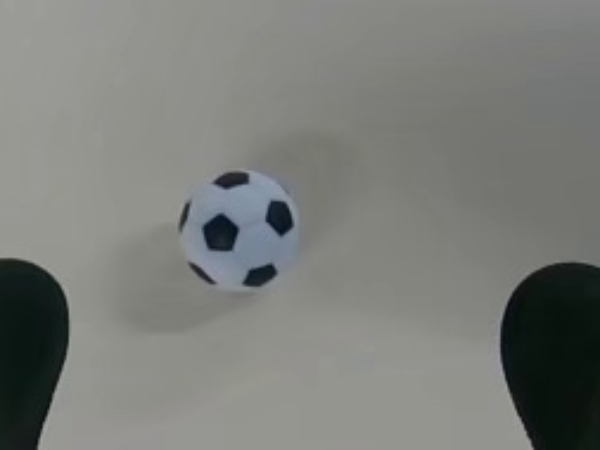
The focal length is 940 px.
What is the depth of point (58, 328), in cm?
10.5
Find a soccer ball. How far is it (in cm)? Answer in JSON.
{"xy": [240, 235], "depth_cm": 18.4}
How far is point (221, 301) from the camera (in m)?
0.196
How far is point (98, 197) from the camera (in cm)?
20.9
